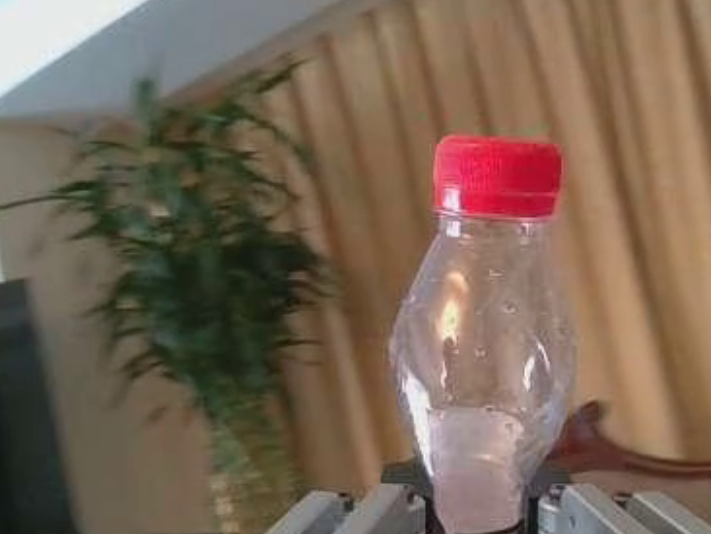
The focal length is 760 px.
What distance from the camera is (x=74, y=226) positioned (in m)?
2.853

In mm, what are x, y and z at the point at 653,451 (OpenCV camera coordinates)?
(879, 545, 2140)

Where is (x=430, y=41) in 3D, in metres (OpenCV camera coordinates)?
(0.261, -0.769, 2.623)

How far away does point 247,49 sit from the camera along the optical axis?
2724mm

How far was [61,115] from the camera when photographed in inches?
114.65

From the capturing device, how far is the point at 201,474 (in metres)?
3.010

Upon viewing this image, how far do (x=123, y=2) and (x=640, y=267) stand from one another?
1.699 meters

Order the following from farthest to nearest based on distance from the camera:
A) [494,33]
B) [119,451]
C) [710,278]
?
[119,451], [494,33], [710,278]

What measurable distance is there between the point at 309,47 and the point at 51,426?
62.72 inches

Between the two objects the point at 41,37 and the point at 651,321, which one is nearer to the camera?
the point at 651,321

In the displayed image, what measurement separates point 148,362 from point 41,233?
2.885 ft

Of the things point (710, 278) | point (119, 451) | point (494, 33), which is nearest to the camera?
point (710, 278)

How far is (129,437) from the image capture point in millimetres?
2909

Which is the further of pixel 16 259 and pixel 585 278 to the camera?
pixel 16 259

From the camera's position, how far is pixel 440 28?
2603mm

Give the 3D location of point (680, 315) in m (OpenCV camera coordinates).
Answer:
(0.968, 0.144, 2.171)

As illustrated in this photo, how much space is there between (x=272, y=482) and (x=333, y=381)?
0.692 meters

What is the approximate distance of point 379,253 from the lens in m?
2.740

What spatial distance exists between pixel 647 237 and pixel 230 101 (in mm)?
1292

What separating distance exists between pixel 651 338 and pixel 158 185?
60.80 inches

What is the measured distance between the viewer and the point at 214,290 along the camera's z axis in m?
2.190

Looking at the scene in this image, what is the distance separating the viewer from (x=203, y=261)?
219.8 cm

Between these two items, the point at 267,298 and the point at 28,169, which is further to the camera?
the point at 28,169
